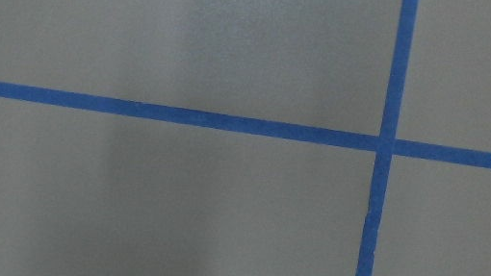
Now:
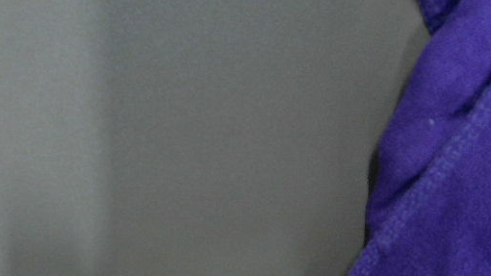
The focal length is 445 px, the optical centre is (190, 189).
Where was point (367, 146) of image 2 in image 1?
out of view
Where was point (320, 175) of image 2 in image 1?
out of view
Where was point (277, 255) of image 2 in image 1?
out of view
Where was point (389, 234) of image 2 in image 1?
out of view
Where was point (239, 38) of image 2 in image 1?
out of view
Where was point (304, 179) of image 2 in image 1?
out of view
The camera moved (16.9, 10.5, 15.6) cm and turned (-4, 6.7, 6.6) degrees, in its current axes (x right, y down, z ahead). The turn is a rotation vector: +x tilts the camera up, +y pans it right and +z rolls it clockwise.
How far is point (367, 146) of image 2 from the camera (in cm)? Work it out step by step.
Match in image 1: out of view, so can't triangulate
Depth ≈ 16.4 cm
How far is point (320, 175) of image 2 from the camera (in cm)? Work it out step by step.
Match in image 1: out of view, so can't triangulate
Depth ≈ 16.3 cm
